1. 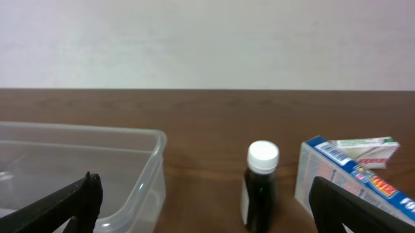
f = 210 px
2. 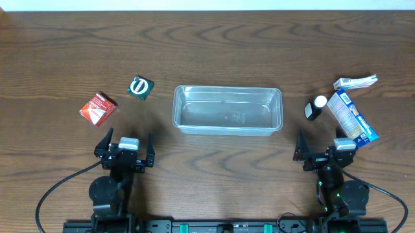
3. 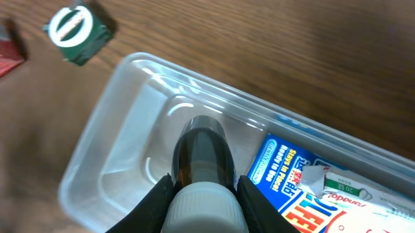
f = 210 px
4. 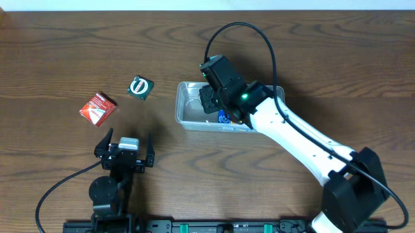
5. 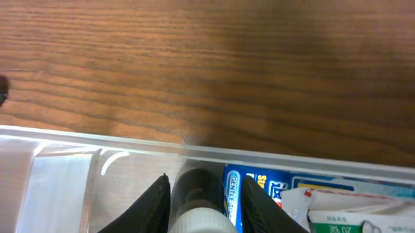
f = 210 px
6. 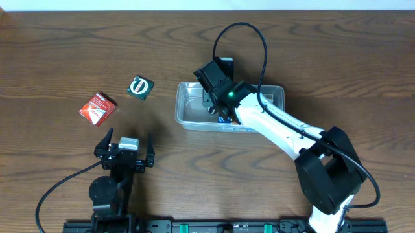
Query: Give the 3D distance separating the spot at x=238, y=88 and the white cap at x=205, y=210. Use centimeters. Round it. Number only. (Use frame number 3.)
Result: 19
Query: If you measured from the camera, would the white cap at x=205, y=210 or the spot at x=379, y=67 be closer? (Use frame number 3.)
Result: white cap at x=205, y=210
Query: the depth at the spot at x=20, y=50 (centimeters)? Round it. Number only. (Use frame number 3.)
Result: 30
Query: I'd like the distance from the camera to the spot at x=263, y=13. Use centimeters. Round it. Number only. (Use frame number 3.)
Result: 25
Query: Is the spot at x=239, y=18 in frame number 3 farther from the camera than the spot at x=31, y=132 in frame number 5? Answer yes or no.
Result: Yes.
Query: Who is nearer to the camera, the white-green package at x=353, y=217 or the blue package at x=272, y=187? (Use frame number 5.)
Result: white-green package
